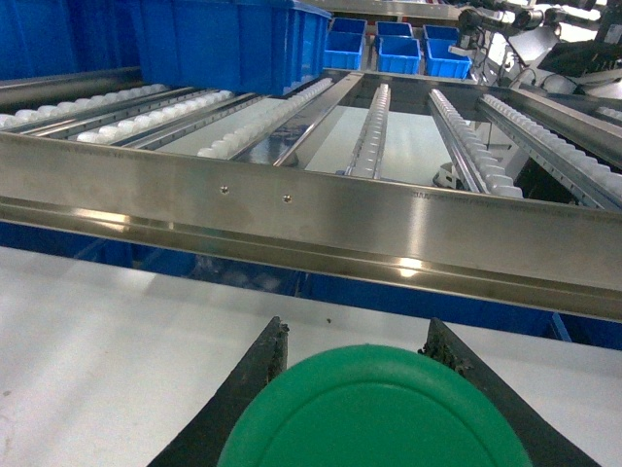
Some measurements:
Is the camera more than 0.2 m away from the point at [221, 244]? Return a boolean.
true
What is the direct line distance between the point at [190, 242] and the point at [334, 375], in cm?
~32.9 cm
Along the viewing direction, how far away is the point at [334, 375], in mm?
~70 mm
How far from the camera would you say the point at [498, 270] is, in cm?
~32.2 cm
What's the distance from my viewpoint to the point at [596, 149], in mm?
~622 mm
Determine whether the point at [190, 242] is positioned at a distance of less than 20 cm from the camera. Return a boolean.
false
